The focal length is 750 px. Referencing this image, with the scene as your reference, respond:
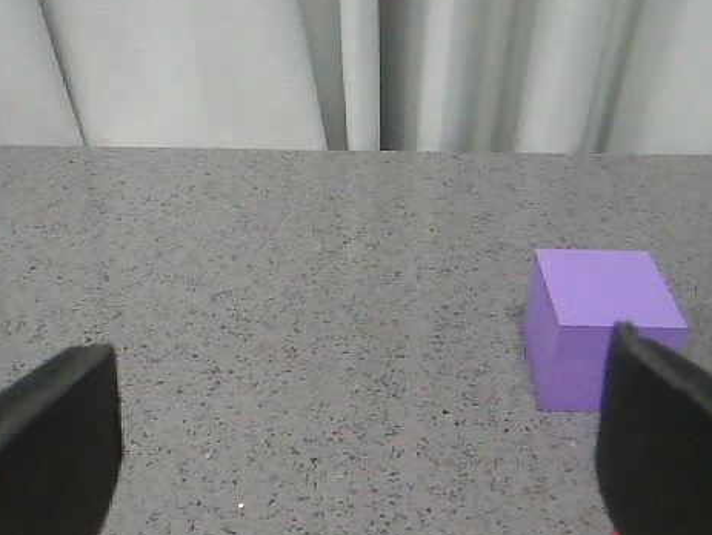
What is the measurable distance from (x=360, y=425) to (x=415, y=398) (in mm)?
34

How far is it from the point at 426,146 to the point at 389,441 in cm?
31.3

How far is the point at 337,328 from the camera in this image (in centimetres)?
44.1

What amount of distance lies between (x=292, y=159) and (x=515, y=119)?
0.190 meters

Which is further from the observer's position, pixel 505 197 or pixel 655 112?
pixel 655 112

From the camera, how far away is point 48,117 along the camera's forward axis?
0.587m

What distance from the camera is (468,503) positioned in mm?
353

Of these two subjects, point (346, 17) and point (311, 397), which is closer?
point (311, 397)

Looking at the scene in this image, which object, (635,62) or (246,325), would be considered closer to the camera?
(246,325)

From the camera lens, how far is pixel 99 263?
19.15 inches

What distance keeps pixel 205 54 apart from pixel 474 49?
0.212 meters

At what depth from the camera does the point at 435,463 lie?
36.9 cm

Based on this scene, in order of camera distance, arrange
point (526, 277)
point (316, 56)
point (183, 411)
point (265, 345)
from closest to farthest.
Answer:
point (183, 411) < point (265, 345) < point (526, 277) < point (316, 56)

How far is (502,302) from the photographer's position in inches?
18.20

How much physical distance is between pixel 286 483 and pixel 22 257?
9.77 inches

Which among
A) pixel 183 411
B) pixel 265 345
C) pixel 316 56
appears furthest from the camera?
pixel 316 56

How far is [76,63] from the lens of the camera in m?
0.575

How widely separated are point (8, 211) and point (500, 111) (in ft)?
1.288

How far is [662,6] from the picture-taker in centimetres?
57.0

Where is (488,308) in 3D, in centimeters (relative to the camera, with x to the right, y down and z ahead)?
(8.0, 2.4, 45.7)

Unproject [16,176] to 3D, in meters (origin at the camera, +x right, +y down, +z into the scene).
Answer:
(-0.255, -0.069, 0.567)

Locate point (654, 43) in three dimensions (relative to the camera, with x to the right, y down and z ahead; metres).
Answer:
(0.235, -0.176, 0.586)

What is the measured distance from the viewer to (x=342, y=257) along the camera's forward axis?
49.4 centimetres
